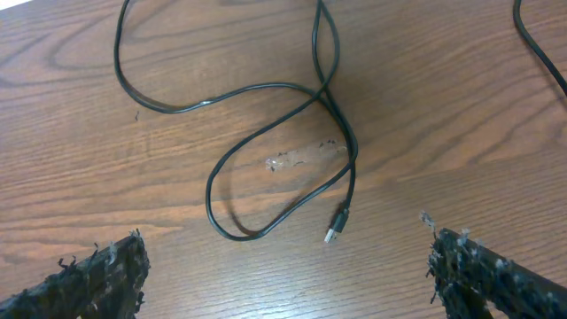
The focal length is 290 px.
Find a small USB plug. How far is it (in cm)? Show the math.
Location: (341, 217)
Edges: (328, 242), (345, 208)
Size in the image = sqrt((345 - 328)^2 + (242 - 208)^2) = 38 px
Actual size ≈ 3.5 cm
Depth = focal length * actual size / size in the image = 290 * 3.5 / 38 = 26.7 cm
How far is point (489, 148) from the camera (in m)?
0.26
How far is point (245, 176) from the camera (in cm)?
29.3
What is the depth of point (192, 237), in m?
0.29
